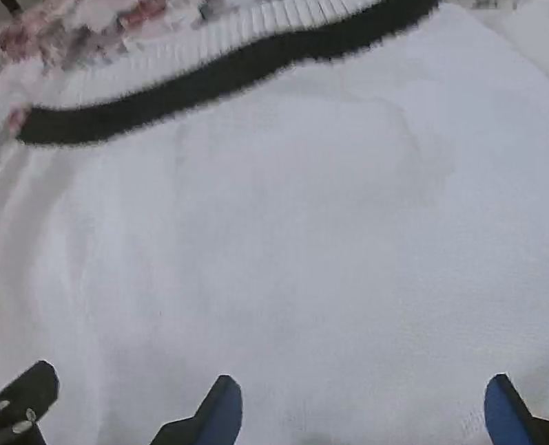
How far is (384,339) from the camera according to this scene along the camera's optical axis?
152mm

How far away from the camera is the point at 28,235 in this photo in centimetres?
23.3

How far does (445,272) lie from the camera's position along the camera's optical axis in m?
0.15

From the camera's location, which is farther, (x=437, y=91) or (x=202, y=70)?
(x=202, y=70)

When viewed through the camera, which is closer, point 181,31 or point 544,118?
point 544,118

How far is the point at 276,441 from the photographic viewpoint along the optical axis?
0.487ft

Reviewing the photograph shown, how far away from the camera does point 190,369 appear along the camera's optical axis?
0.573ft

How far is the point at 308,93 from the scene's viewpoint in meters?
0.21

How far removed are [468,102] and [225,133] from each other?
0.395 ft

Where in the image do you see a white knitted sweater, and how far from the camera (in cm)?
(293, 216), 18.4 cm

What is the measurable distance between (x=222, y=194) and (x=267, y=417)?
103mm

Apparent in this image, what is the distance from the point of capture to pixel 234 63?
0.737ft

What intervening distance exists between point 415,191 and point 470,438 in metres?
0.10

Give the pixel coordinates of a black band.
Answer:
(224, 73)

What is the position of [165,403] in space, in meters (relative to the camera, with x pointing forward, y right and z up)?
(0.174, -0.052, -0.079)

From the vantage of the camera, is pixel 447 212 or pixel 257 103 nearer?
pixel 447 212

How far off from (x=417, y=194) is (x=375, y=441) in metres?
0.10

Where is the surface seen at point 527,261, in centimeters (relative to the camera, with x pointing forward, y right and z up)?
(13.9, 9.5, -1.3)

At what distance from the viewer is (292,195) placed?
0.19 meters
